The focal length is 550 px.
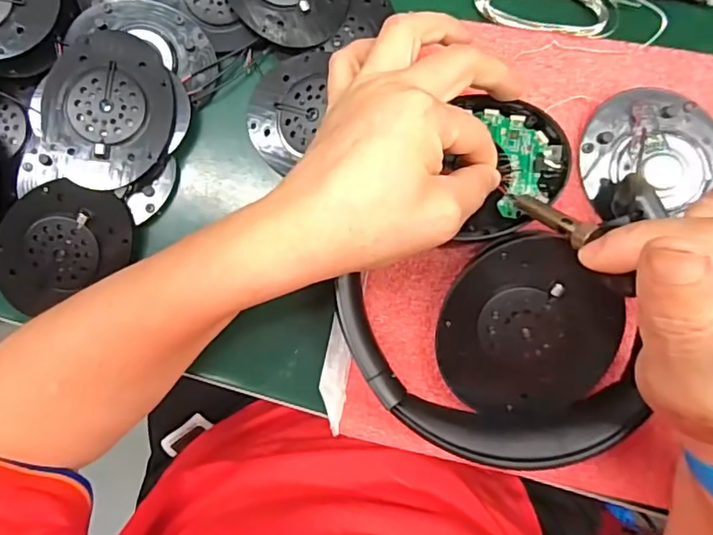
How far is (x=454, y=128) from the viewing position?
22.9 cm

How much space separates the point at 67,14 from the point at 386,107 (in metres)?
0.209

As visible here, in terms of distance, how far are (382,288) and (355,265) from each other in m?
0.081

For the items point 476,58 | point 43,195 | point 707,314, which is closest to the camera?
point 707,314

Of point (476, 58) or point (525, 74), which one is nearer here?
point (476, 58)

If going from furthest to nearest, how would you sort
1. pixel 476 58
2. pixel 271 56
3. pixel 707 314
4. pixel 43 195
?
pixel 271 56 > pixel 43 195 > pixel 476 58 > pixel 707 314

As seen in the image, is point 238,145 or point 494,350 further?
point 238,145

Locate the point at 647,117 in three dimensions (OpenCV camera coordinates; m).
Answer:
(0.147, -0.080, 0.304)

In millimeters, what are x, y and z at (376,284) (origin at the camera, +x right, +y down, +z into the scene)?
(9, 8, 304)

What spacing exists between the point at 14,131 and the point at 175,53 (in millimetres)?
104

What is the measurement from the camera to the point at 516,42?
1.016 ft

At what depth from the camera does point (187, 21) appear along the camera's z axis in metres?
0.291

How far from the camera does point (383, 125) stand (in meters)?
0.216

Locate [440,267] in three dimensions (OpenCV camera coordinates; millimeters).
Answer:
(43, -2, 306)

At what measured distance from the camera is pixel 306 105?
0.289 m

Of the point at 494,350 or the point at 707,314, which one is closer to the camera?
the point at 707,314

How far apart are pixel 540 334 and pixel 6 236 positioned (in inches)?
10.94

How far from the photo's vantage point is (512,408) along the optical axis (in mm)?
287

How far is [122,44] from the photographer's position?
0.280 metres

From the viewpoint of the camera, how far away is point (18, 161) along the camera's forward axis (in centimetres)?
28.4

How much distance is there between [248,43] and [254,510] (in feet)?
0.844

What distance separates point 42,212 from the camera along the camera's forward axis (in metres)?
0.275

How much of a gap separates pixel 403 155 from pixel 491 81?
0.249 feet
